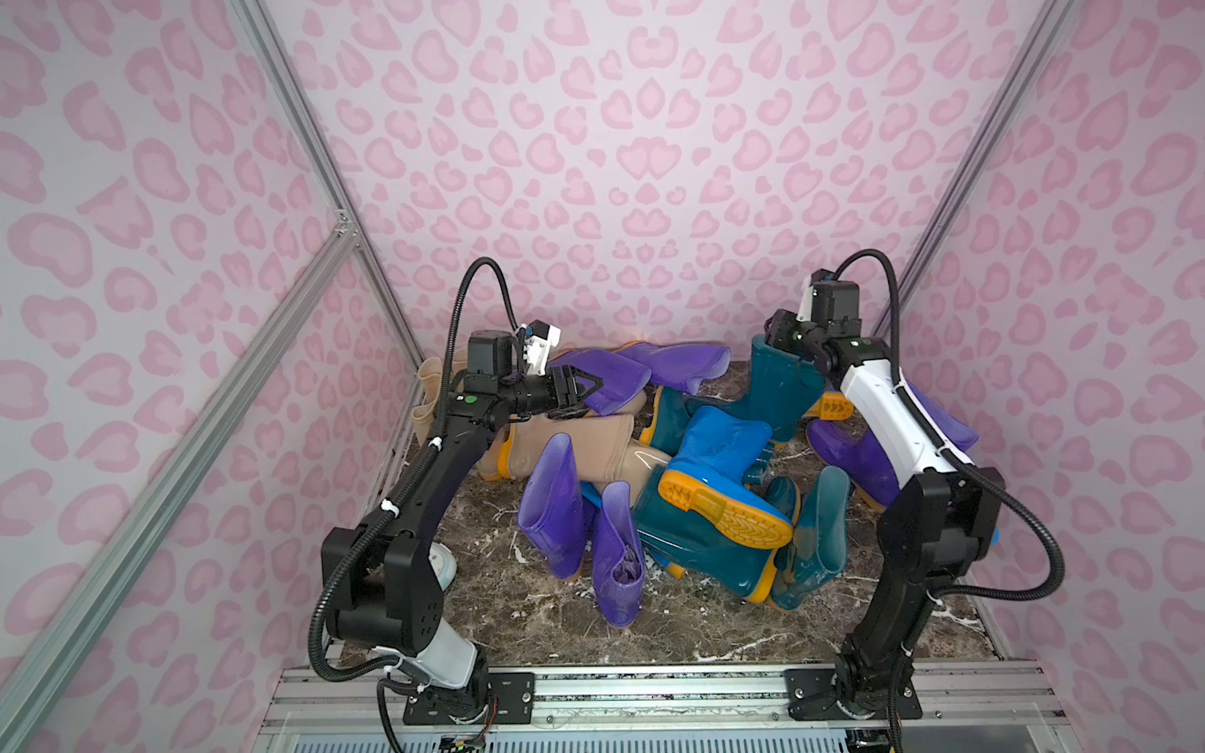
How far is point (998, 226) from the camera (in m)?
0.852
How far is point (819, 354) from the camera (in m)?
0.672
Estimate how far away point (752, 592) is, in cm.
80.5
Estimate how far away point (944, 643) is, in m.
0.800
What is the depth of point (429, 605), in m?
0.474
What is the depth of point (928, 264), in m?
1.014
